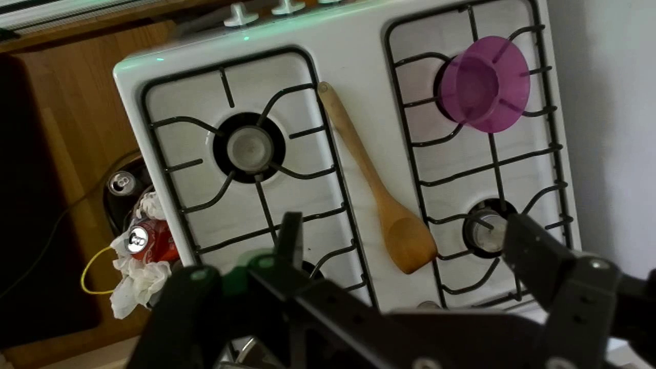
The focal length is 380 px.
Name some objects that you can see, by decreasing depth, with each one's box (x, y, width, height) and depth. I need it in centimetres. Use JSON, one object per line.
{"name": "silver can", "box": [107, 171, 32, 25], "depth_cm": 90.5}
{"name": "white plastic bag", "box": [135, 192, 31, 28], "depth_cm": 76.7}
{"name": "white plastic bag", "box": [110, 231, 61, 88], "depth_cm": 75.7}
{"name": "red soda can", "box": [127, 219, 52, 45], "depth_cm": 73.4}
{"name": "wooden spoon", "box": [318, 82, 119, 192], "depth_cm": 55.6}
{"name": "purple plastic bowl", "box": [440, 36, 90, 97], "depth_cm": 53.5}
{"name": "white gas stove", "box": [114, 0, 466, 312], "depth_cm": 51.7}

